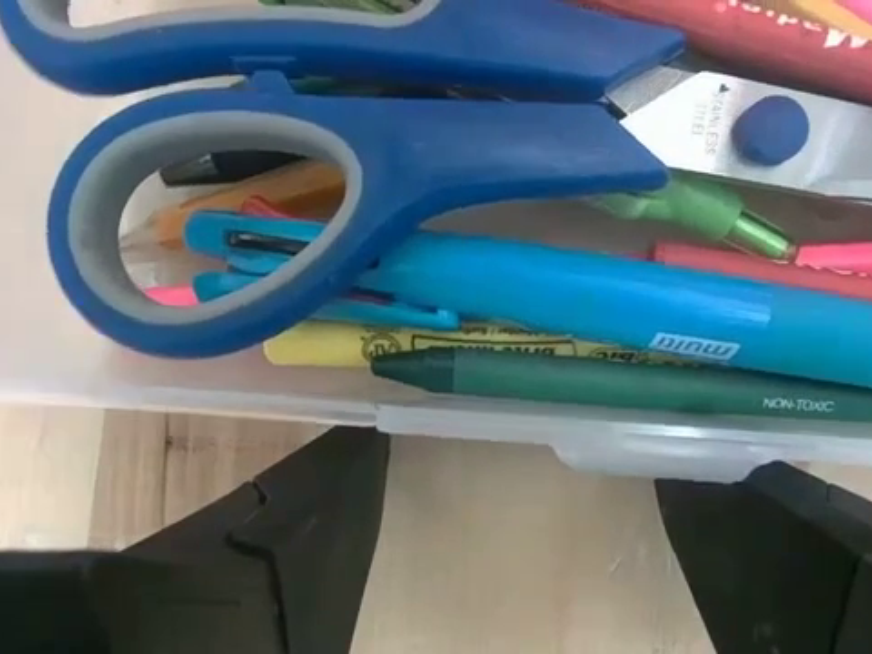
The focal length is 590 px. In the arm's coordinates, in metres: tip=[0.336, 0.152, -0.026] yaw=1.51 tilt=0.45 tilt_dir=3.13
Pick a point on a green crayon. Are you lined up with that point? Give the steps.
Green crayon: pixel (644, 386)
Spot straight below the gripper: (520, 432)
Error right in the image ≈ 0.017 m
Error up in the image ≈ 0.008 m
Image right, in the arm's axes = (cos(yaw), sin(yaw)) = (cos(1.51), sin(1.51)) = (0.061, 0.998)
Image up, in the arm's axes = (-sin(yaw), cos(yaw)) = (-0.998, 0.061)
Move = error right × image right + error up × image up = 0.017 × (0.061, 0.998) + 0.008 × (-0.998, 0.061) = (-0.007, 0.017) m
New position = tip + move = (0.336, 0.152) + (-0.007, 0.017) = (0.329, 0.169) m
Distance to move = √((-0.007)² + 0.017²) = 0.018 m
Lined up (within 0.02 m)? 0.018 < 0.02, so yes
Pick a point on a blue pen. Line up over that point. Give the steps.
Blue pen: pixel (644, 327)
Spot straight below the gripper: (520, 432)
Error right in the image ≈ 0.014 m
Error up in the image ≈ 0.016 m
Image right, in the arm's axes = (cos(yaw), sin(yaw)) = (cos(1.51), sin(1.51)) = (0.061, 0.998)
Image up, in the arm's axes = (-sin(yaw), cos(yaw)) = (-0.998, 0.061)
Move = error right × image right + error up × image up = 0.014 × (0.061, 0.998) + 0.016 × (-0.998, 0.061) = (-0.015, 0.015) m
New position = tip + move = (0.336, 0.152) + (-0.015, 0.015) = (0.321, 0.167) m
Distance to move = √((-0.015)² + 0.015²) = 0.021 m
Lined up to begin with (within 0.02 m)? 0.021 ≥ 0.02, so no
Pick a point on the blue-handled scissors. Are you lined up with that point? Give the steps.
Blue-handled scissors: pixel (371, 155)
Spot straight below the gripper: (520, 432)
Error right in the image ≈ -0.020 m
Error up in the image ≈ 0.036 m
Image right, in the arm's axes = (cos(yaw), sin(yaw)) = (cos(1.51), sin(1.51)) = (0.061, 0.998)
Image up, in the arm's axes = (-sin(yaw), cos(yaw)) = (-0.998, 0.061)
Move = error right × image right + error up × image up = -0.020 × (0.061, 0.998) + 0.036 × (-0.998, 0.061) = (-0.037, -0.018) m
New position = tip + move = (0.336, 0.152) + (-0.037, -0.018) = (0.299, 0.134) m
Distance to move = √((-0.037)² + (-0.018)²) = 0.041 m
Lined up (within 0.02 m)? 0.041 ≥ 0.02, so no
